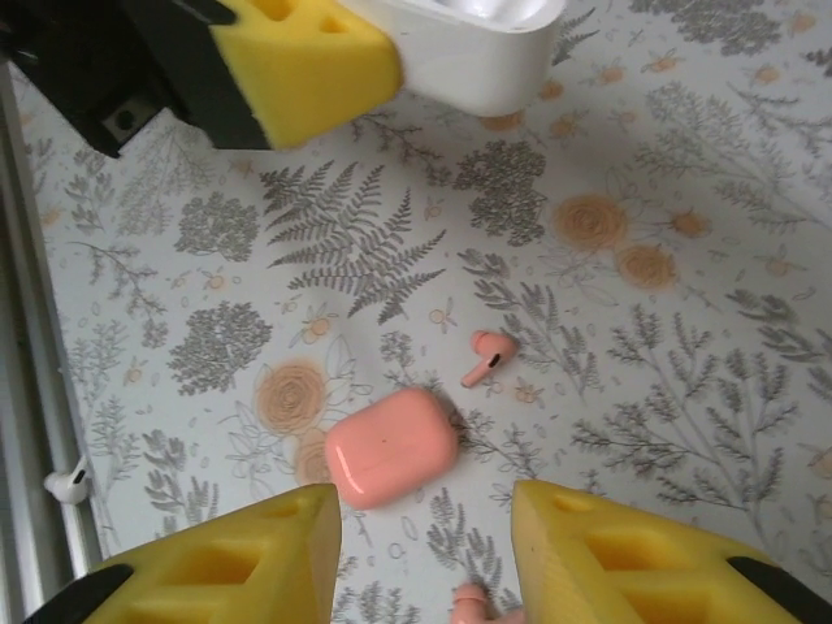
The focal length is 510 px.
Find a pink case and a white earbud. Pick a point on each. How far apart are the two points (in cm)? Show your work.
Pink case: pixel (394, 445), depth: about 23.0 cm
White earbud: pixel (68, 486), depth: about 26.9 cm
Difference in the image plane: about 18.0 cm
Depth difference = 26.9 - 23.0 = 3.9 cm
Total distance = sqrt(difference in the image plane^2 + depth difference^2) = sqrt(18.0^2 + 3.9^2) = 18.4 cm
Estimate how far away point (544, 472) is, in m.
0.23
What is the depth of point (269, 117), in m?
0.12
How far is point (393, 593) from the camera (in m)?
0.22
